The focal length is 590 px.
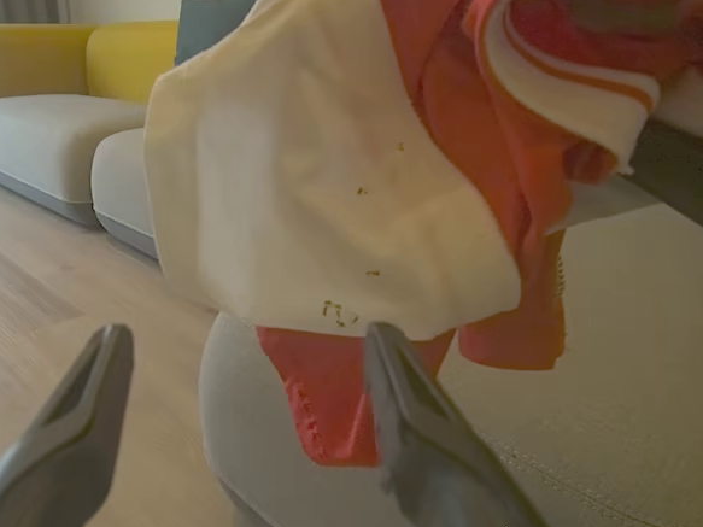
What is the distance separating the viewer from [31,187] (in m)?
1.859

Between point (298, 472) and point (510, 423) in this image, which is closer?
point (510, 423)

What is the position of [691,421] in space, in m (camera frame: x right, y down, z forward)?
(0.246, 0.116, 0.465)

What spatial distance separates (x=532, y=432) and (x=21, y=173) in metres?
1.951

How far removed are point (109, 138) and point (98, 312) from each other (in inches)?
21.22

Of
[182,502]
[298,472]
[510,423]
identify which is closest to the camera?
[510,423]

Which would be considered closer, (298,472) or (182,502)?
(298,472)

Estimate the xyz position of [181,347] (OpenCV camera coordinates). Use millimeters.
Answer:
(-348, 173, 1178)

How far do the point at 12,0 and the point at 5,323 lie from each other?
94.90 inches

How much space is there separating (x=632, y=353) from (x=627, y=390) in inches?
2.07

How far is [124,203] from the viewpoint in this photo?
149.1 centimetres

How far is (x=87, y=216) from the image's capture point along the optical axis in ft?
5.613

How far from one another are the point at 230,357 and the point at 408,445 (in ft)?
1.897

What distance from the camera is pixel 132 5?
8.299ft

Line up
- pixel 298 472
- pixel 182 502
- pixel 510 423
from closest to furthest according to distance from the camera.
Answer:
1. pixel 510 423
2. pixel 298 472
3. pixel 182 502

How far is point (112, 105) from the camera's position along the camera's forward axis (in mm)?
1886

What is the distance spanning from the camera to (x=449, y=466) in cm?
8.0

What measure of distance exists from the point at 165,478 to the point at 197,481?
0.153ft

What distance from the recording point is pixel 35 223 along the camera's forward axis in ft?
5.909

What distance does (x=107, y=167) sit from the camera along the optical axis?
60.55 inches

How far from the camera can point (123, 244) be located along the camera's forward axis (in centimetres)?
167.7

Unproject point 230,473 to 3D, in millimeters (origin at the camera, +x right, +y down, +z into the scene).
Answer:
(-142, 247, 682)
